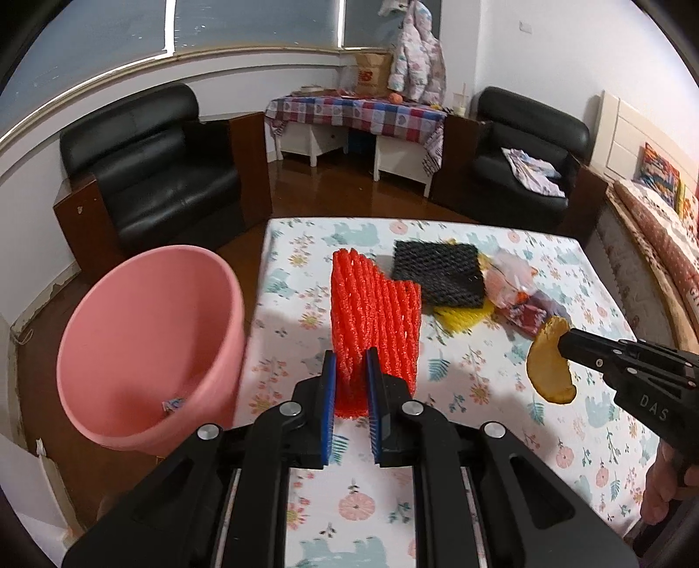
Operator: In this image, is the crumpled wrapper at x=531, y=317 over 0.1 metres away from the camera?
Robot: yes
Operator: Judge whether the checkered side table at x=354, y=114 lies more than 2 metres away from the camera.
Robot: no
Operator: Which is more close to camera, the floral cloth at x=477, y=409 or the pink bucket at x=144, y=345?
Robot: the floral cloth
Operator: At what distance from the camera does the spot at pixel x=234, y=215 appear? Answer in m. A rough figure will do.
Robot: 1.07 metres
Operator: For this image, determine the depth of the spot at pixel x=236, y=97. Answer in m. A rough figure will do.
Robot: 1.37 metres
